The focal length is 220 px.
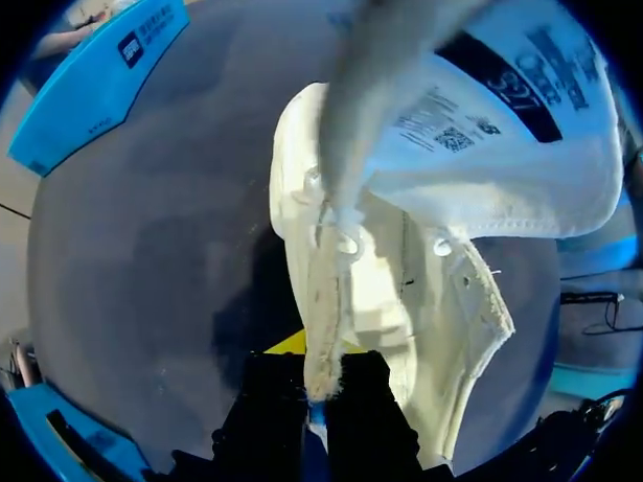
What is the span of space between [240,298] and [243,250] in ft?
0.12

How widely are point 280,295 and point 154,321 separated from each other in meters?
0.12

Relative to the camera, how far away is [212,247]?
6.29 inches

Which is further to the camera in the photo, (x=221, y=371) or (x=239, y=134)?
(x=239, y=134)

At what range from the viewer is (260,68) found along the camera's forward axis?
0.20 m

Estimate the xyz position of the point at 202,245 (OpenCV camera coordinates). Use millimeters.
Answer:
(-95, 3, 159)

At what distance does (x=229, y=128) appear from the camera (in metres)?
0.18

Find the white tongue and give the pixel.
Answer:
[507, 127]

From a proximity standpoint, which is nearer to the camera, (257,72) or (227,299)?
(227,299)

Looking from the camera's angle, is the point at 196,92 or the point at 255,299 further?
the point at 196,92

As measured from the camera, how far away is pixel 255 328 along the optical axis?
0.497 feet

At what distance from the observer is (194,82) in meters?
0.19

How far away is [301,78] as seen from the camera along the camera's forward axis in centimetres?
20.4

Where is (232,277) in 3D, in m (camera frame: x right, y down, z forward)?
(-0.067, 0.028, 0.157)

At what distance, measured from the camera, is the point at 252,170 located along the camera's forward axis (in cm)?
17.5

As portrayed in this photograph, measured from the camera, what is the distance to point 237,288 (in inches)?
6.14

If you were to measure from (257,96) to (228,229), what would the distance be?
148 millimetres

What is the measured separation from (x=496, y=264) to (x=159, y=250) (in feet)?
1.08
